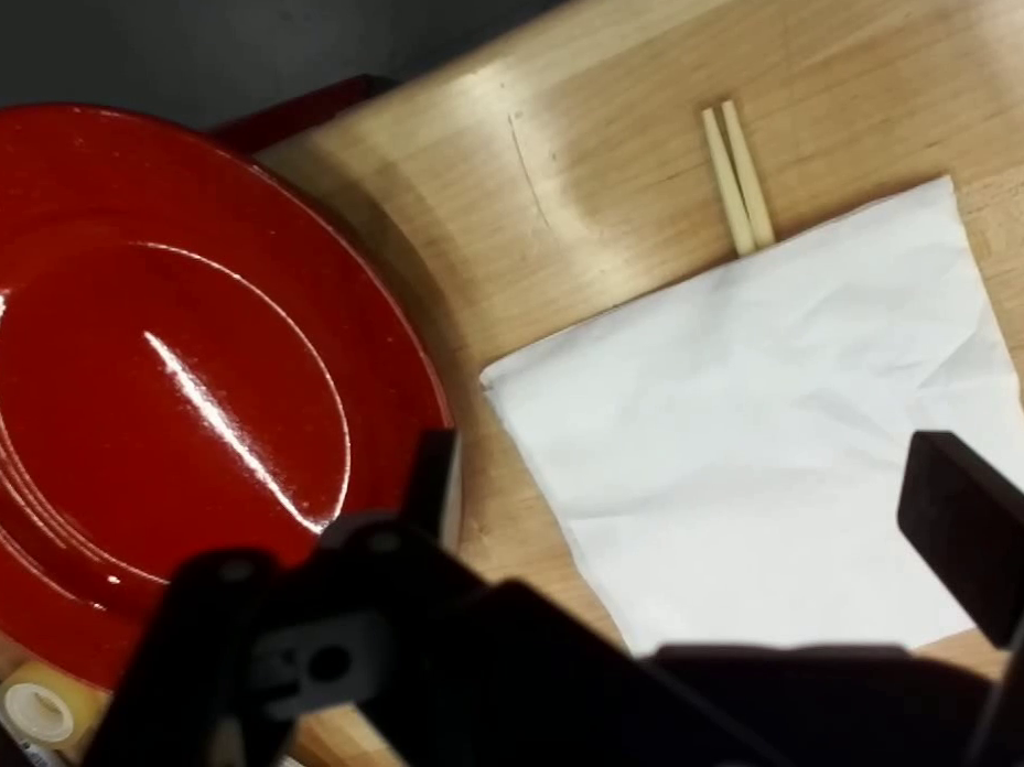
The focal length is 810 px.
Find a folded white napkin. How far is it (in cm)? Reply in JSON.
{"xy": [765, 414], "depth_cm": 28.2}
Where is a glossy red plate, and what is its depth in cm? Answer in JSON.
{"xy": [149, 371], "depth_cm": 33.6}
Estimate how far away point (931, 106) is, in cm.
24.1
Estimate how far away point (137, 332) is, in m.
0.330
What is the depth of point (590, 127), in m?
0.262
